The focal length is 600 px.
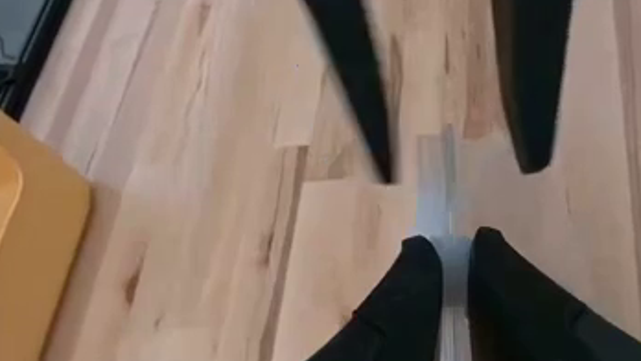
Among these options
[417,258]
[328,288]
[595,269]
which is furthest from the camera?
[328,288]

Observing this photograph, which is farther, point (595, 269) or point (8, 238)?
point (8, 238)

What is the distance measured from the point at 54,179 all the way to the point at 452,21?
1.111ft

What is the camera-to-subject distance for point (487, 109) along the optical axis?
400mm

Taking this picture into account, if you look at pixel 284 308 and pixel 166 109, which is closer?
pixel 284 308

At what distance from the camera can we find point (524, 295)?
0.252 feet

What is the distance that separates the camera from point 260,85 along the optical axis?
1.688 ft

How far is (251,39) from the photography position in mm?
549

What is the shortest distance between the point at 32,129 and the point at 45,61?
96 millimetres

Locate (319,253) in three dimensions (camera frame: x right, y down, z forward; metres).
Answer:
(0.001, 0.050, 0.413)

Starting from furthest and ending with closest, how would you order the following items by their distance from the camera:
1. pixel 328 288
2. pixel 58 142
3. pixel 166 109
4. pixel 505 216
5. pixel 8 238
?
pixel 58 142 > pixel 166 109 > pixel 8 238 > pixel 328 288 > pixel 505 216

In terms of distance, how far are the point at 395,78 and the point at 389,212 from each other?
0.11m

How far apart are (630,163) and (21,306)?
1.432 ft

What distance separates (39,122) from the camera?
64.3cm

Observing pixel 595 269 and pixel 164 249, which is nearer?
pixel 595 269

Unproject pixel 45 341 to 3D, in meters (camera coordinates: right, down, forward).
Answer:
(-0.211, 0.124, 0.490)

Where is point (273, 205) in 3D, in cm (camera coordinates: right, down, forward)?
(-3.3, 1.8, 45.0)

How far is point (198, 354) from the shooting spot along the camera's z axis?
42.4cm

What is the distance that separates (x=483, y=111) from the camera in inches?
15.78

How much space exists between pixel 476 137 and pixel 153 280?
266 millimetres

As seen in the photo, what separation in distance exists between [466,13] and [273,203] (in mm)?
206

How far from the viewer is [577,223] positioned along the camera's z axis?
337 mm

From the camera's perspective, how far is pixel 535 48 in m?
0.10
